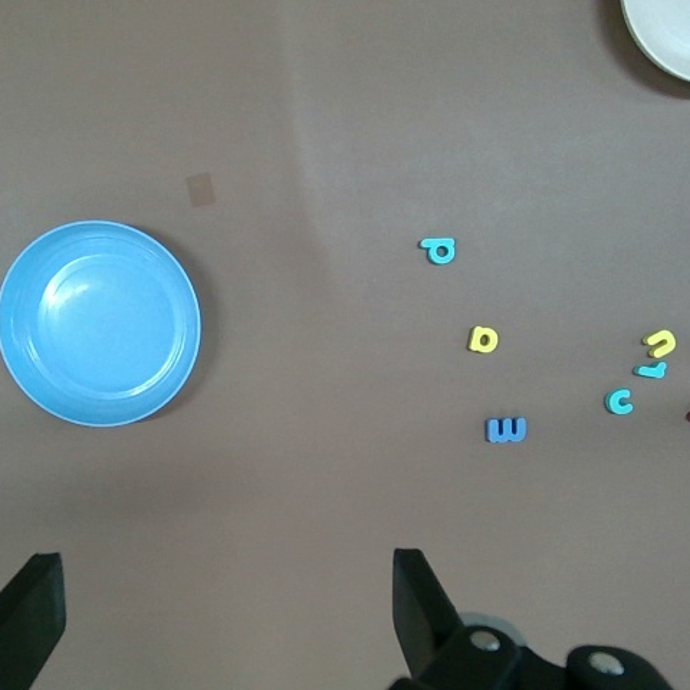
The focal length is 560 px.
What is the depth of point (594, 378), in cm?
55.0
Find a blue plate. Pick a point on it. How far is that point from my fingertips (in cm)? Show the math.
Where the fingertips would meet: pixel (231, 561), depth ≈ 16.4 cm
Blue plate: pixel (97, 308), depth ≈ 54.9 cm
Ahead = object depth - fingertip depth = 54.9 - 16.4 = 38.5 cm
Right of the fingertips ≈ -15.6 cm
Down from the fingertips ≈ -10.5 cm
Straight-line distance = √(ahead² + right² + down²) = √(38.5² + (-15.6)² + (-10.5)²) = 42.8 cm
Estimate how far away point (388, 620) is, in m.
0.58
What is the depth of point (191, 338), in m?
0.54
